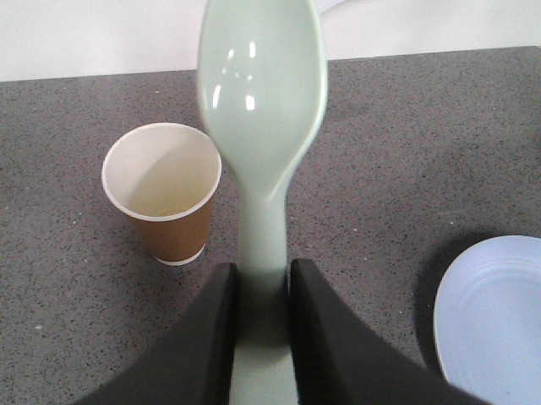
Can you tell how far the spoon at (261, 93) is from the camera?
around 11.8 cm
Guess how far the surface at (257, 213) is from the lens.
around 11.5 cm
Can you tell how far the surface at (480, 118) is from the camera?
around 55.3 cm
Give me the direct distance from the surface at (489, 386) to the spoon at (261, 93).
around 37.2 cm
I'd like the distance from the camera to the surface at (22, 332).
around 35.7 cm
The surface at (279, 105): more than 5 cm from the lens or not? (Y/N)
Y
